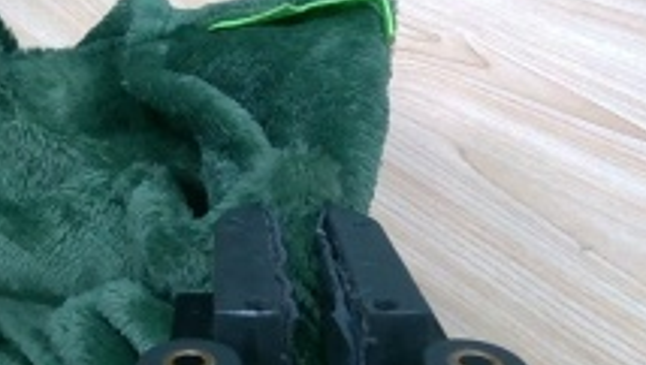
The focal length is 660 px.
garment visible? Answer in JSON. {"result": true}
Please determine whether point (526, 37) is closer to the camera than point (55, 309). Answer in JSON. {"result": false}
